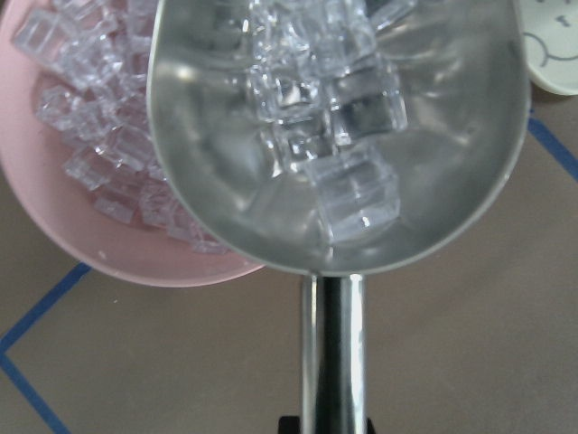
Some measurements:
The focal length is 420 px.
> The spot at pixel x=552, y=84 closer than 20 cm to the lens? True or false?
False
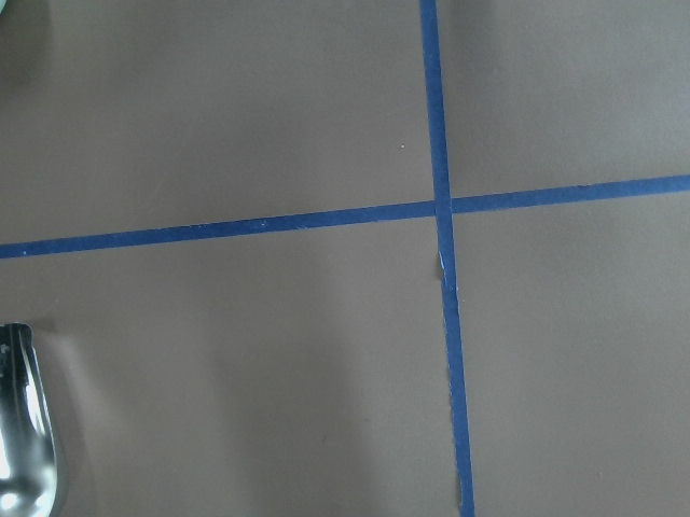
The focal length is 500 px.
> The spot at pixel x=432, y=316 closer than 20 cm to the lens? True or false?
False
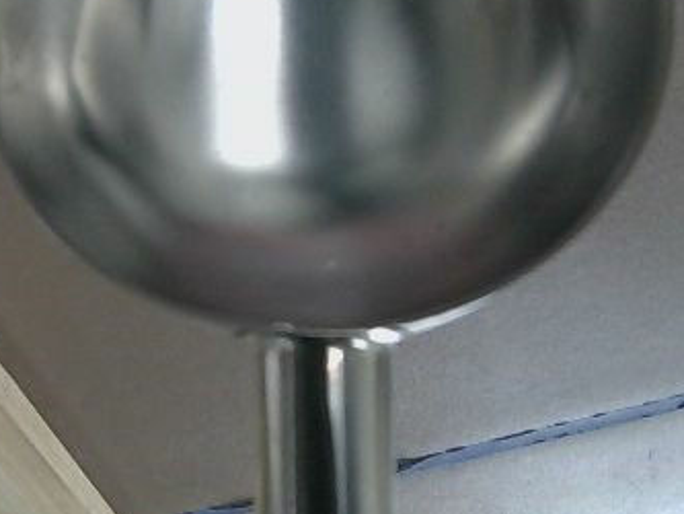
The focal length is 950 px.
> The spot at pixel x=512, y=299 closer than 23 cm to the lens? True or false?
False
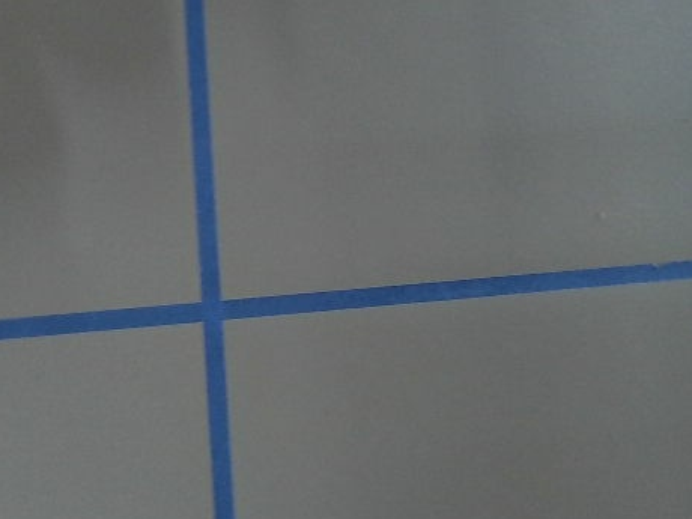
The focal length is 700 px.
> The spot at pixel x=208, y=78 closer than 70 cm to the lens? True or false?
True
